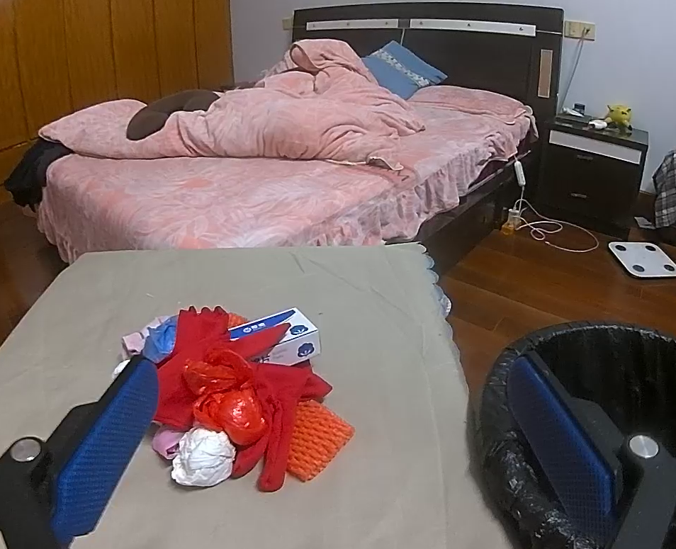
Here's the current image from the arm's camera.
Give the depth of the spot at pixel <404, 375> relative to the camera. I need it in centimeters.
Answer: I'd say 43.8cm.
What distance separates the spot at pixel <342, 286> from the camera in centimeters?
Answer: 58.3cm.
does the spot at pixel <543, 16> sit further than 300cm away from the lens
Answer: nope
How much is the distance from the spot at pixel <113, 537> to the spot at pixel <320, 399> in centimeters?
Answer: It comes to 23.4cm.
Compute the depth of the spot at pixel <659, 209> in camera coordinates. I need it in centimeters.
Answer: Close to 160.7cm.
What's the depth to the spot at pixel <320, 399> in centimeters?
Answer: 41.0cm from the camera.
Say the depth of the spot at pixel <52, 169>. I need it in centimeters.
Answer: 139.4cm from the camera.
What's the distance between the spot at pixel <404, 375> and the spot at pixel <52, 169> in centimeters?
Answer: 159.7cm or so.
